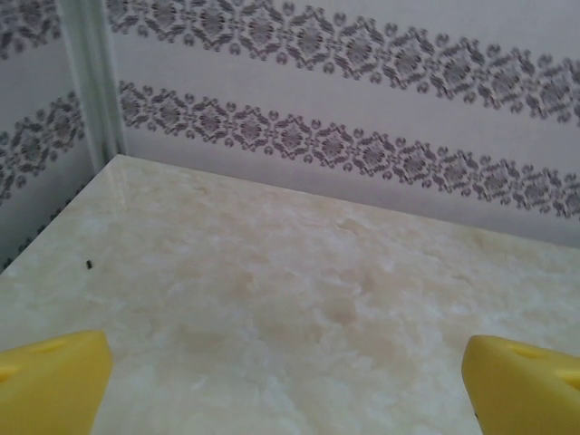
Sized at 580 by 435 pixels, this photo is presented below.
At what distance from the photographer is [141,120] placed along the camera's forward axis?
52.3cm

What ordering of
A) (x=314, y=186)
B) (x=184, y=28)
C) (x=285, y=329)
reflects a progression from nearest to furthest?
1. (x=285, y=329)
2. (x=184, y=28)
3. (x=314, y=186)

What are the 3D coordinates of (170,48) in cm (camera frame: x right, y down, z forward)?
(-14.5, -22.0, 45.4)

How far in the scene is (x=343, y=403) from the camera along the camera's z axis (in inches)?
12.32

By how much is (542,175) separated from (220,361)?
47.9cm

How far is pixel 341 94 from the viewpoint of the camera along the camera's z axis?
0.458 meters

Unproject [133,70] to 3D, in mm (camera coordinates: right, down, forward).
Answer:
(-204, -203, 479)

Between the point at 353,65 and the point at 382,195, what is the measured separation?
195 mm

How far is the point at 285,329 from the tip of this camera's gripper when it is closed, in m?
0.277

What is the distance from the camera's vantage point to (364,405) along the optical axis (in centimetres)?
31.4

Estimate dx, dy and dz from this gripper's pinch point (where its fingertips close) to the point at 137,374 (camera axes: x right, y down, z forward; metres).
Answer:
(-0.128, 0.099, 0.213)

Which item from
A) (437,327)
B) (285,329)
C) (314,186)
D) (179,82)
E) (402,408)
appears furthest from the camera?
(314,186)

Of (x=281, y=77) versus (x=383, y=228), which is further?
(x=383, y=228)

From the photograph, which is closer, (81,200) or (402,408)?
(402,408)

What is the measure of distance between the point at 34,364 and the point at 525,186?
580 mm

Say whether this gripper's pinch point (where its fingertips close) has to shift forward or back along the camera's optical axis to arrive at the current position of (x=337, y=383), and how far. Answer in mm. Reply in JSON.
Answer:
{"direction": "forward", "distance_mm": 232}

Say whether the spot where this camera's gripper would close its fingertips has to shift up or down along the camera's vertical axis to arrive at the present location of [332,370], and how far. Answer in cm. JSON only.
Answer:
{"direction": "down", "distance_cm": 10.7}

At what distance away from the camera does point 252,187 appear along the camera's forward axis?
0.528 metres

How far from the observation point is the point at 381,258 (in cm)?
45.5

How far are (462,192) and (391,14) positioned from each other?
0.865 ft

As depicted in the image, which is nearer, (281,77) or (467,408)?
(467,408)

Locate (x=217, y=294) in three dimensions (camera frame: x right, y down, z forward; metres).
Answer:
(-0.070, 0.079, 0.379)

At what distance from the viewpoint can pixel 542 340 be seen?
39.5cm

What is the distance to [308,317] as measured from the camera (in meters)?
0.374

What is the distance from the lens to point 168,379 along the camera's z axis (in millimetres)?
307

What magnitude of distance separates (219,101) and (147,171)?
0.148m

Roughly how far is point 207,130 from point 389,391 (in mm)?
404
